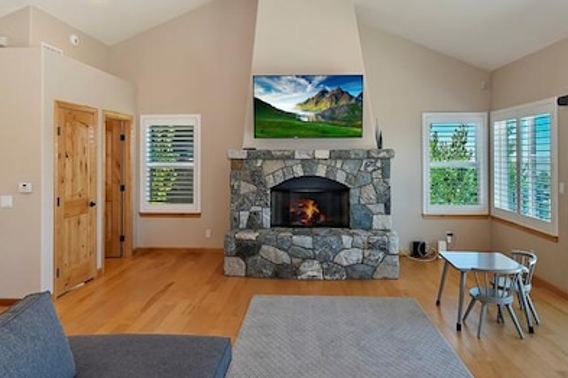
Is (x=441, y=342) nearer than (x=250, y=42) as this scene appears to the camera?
Yes

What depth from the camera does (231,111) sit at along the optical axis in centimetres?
628

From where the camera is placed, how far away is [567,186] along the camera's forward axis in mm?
4234

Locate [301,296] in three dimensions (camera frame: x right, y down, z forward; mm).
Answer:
(190, 1120, 4506)

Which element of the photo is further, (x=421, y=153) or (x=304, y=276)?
(x=421, y=153)

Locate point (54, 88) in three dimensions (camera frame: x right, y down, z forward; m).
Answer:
(-2.41, -1.07, 4.31)

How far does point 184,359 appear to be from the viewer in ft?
6.63

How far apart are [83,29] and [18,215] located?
104 inches

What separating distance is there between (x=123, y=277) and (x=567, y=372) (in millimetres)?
4533

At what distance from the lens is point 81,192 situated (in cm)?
494

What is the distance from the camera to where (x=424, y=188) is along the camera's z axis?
621 cm

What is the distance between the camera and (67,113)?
4593mm

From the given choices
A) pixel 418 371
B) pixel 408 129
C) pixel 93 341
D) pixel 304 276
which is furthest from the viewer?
pixel 408 129

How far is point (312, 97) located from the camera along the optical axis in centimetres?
530

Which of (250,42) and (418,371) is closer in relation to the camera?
(418,371)

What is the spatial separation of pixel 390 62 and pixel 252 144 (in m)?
2.50

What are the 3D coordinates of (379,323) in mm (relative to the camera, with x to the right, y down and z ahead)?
(849, 1178, 3769)

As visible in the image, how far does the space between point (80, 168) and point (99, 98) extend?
961 mm

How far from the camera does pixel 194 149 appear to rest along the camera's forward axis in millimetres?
6354

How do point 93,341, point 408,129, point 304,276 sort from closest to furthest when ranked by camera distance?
point 93,341, point 304,276, point 408,129

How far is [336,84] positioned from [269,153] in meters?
1.25

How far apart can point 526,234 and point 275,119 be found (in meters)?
3.46

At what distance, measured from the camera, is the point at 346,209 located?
18.7ft
